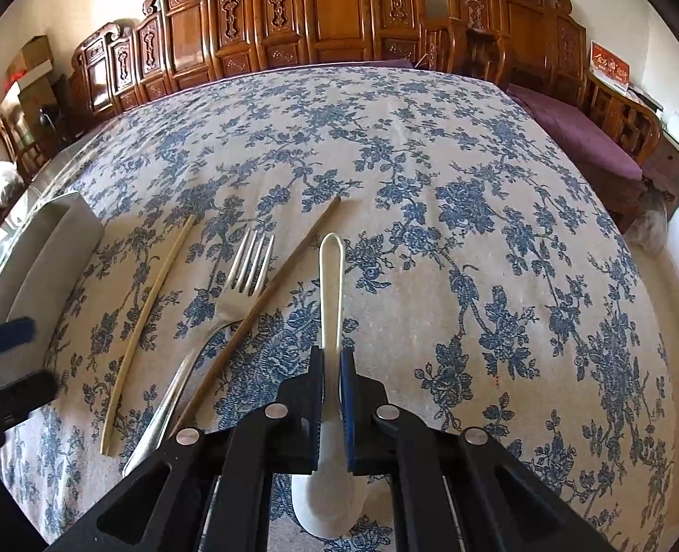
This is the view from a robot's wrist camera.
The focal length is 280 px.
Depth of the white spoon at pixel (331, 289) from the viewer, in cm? approx. 14.0 cm
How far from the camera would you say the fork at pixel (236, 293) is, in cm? approx. 16.6 cm
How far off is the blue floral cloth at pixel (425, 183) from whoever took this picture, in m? approx. 0.220 m
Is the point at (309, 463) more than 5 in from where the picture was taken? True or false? false
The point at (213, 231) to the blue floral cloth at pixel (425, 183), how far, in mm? approx. 173 mm
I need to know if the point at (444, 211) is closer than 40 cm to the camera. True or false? true
